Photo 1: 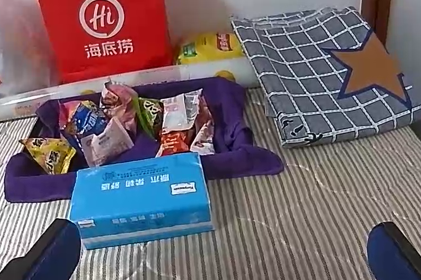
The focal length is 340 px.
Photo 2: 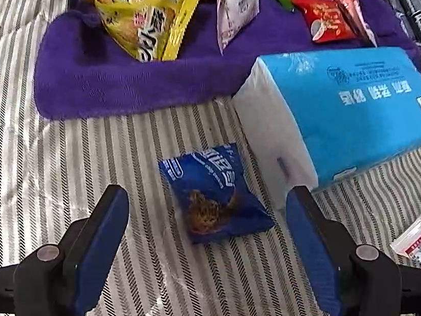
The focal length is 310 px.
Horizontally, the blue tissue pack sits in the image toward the right.
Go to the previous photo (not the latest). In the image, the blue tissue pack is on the left.
